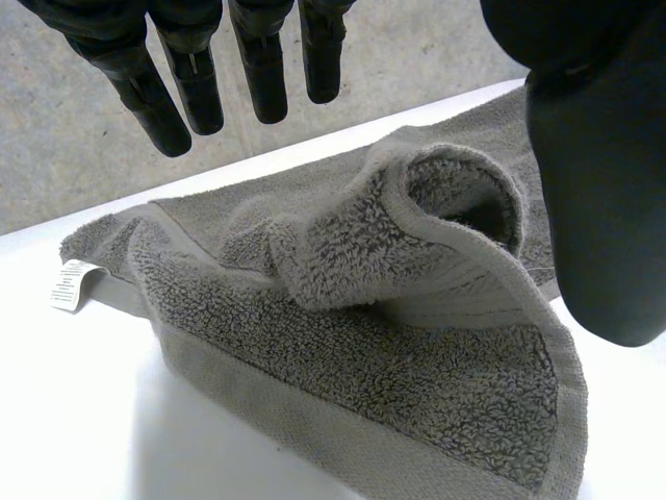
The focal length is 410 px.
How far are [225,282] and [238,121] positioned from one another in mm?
560

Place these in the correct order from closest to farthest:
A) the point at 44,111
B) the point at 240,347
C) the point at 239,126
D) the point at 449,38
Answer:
1. the point at 240,347
2. the point at 44,111
3. the point at 239,126
4. the point at 449,38

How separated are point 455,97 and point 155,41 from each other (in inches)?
23.50

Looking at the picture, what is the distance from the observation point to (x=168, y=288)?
0.695 ft

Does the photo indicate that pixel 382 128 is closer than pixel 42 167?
No

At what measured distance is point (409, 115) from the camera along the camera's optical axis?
0.814 m

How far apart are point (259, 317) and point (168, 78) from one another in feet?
1.903

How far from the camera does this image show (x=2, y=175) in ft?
1.882

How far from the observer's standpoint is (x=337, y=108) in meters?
0.778

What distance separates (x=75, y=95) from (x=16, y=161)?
0.126 metres

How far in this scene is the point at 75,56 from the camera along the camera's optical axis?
573 mm

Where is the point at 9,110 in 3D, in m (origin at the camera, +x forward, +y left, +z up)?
(0.557, 0.446, 0.196)

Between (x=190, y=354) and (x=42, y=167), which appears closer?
(x=190, y=354)

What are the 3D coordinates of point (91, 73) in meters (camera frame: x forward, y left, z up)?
(0.586, 0.352, 0.261)

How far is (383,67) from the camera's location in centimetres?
79.8

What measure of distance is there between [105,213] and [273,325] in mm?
524

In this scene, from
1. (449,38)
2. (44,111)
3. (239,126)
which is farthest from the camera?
(449,38)

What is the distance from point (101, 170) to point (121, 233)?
385 millimetres

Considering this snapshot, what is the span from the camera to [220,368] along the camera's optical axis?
0.182 m

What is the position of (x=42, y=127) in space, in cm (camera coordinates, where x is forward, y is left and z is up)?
(57.9, 41.7, 18.0)

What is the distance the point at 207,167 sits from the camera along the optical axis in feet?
2.288

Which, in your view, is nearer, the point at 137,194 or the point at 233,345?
the point at 233,345

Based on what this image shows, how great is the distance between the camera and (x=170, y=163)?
669 millimetres
